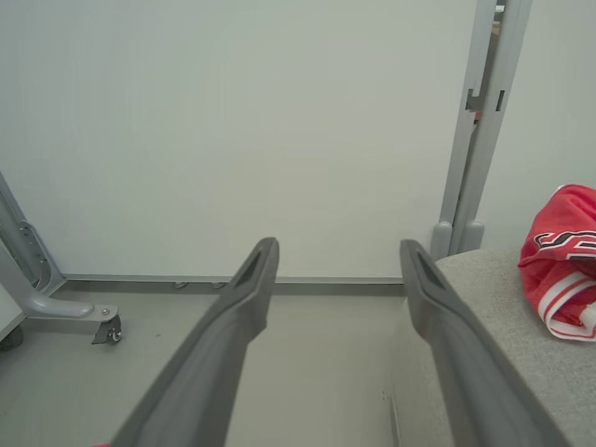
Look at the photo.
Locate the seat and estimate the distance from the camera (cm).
[583, 385], 20.1 cm
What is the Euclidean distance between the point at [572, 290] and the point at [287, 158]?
Approx. 48.8 cm.
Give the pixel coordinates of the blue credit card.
Blue credit card not found.
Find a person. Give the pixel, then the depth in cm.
Person not visible.
